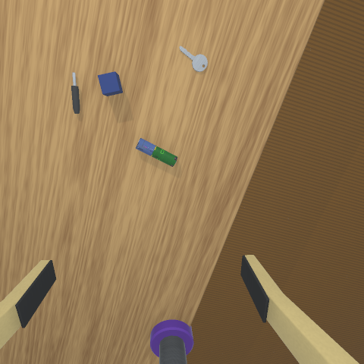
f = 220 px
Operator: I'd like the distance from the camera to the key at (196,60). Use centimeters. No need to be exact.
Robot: 31 cm
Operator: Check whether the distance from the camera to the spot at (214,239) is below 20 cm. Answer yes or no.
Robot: no
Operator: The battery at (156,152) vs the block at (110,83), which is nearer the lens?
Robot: the block
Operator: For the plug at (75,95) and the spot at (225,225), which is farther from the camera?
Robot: the spot at (225,225)
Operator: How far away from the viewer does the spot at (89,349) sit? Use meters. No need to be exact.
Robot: 0.45 m
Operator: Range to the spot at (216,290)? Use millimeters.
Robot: 1337 mm
